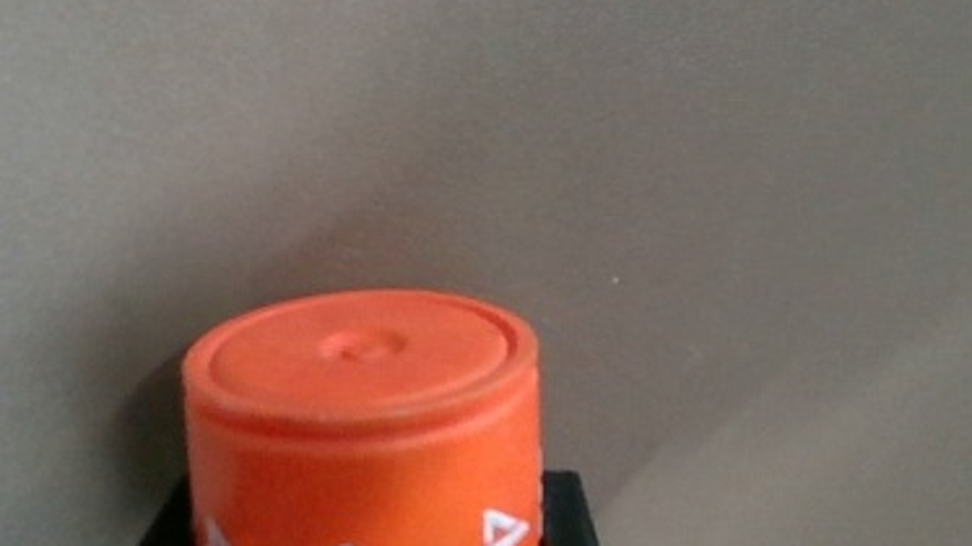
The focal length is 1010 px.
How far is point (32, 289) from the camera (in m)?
0.14
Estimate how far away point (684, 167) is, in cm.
16.0
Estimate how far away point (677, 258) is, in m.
0.16
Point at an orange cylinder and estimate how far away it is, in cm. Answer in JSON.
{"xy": [365, 425], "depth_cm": 11.3}
